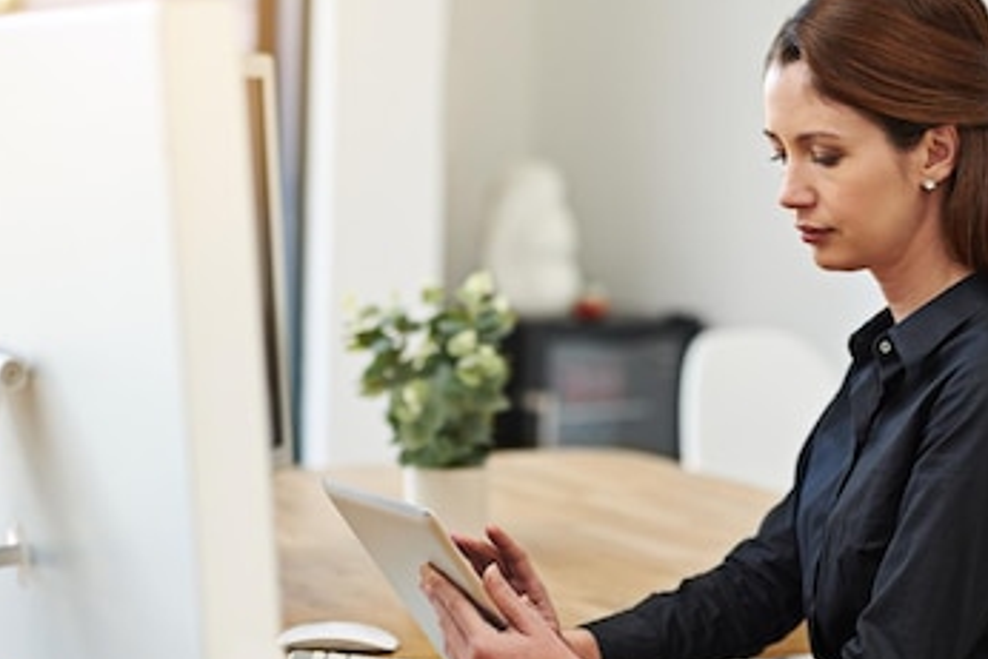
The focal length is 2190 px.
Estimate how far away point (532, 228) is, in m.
5.26
